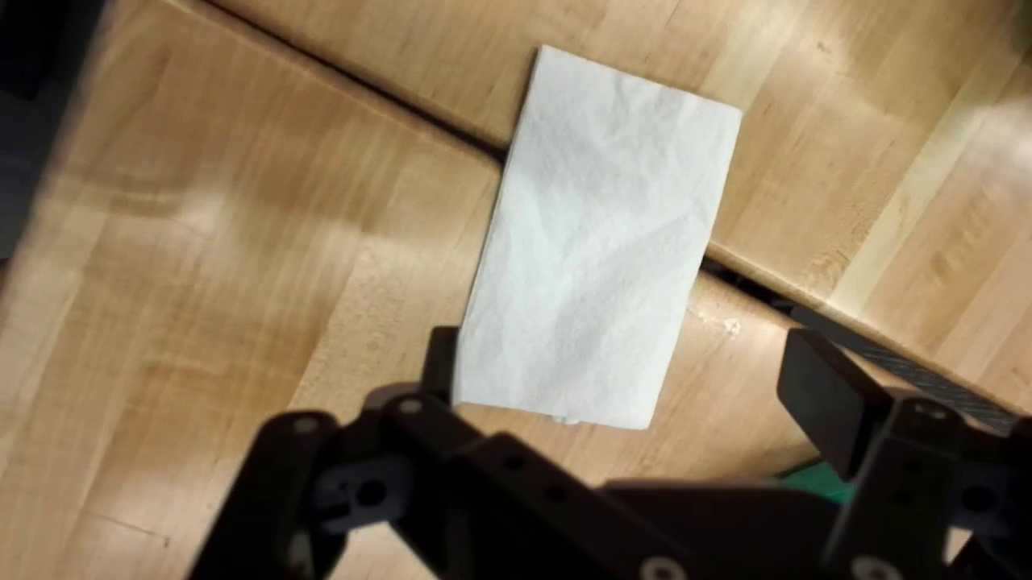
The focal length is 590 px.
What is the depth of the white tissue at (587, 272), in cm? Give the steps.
True size: about 14.6 cm
Opposite edges: (547, 413), (643, 79)
Apparent size = sqrt((643 - 547)^2 + (413 - 79)^2) = 348 px
Depth = focal length * true size / apparent size = 590 * 14.6 / 348 = 24.8 cm
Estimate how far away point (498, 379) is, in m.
0.256
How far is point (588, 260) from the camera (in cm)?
25.0
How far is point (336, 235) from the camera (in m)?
0.217
